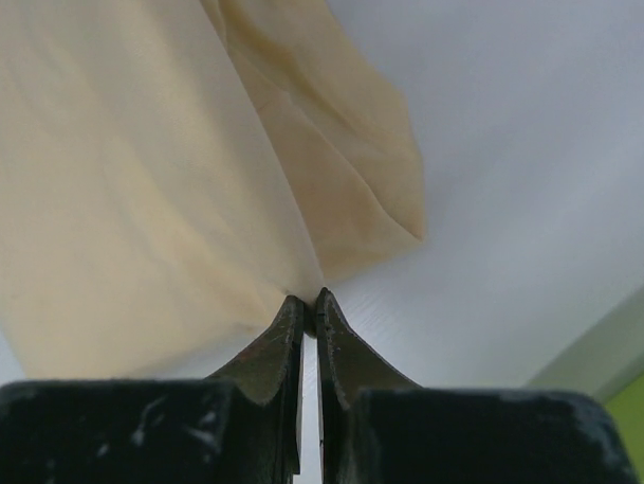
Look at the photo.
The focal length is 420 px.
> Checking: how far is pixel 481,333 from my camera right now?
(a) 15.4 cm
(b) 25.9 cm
(b)
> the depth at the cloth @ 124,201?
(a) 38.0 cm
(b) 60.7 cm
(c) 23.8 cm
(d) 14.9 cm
(c)
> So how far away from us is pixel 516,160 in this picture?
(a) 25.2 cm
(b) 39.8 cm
(a)
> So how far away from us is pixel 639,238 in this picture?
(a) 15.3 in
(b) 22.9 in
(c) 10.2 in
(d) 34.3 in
(c)
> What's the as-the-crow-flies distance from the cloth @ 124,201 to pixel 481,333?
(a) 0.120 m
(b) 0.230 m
(b)
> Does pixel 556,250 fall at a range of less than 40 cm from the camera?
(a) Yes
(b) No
(a)
